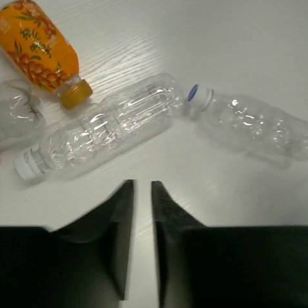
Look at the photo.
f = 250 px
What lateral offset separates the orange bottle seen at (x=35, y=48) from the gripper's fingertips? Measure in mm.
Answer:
Left by 114 millimeters
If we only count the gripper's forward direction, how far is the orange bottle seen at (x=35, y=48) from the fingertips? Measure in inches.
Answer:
6.6 inches
